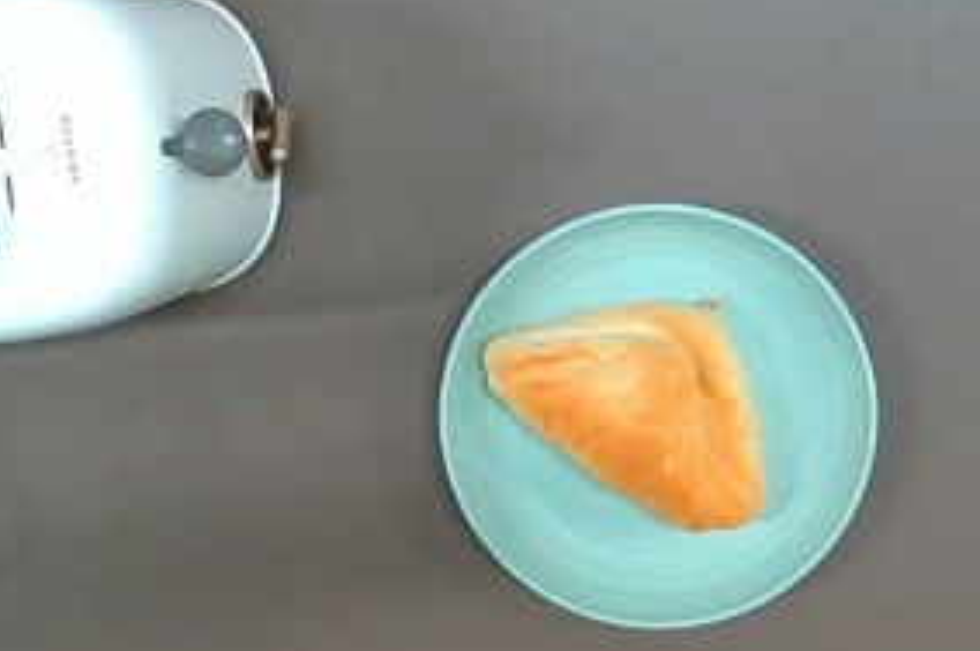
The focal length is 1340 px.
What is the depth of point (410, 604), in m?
0.649
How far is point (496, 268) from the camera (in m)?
0.621
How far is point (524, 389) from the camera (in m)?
0.593
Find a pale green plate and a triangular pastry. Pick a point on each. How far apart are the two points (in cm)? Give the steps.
Pale green plate: at (593, 555), depth ≈ 63.2 cm
Triangular pastry: at (635, 386), depth ≈ 58.3 cm
Offset in the image plane ≈ 8.5 cm
Depth offset = 63.2 - 58.3 = 4.9 cm
Straight-line distance = sqrt(offset in the image plane^2 + depth offset^2) = sqrt(8.5^2 + 4.9^2) = 9.8 cm
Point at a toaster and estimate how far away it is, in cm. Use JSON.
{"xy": [109, 185], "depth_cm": 45.6}
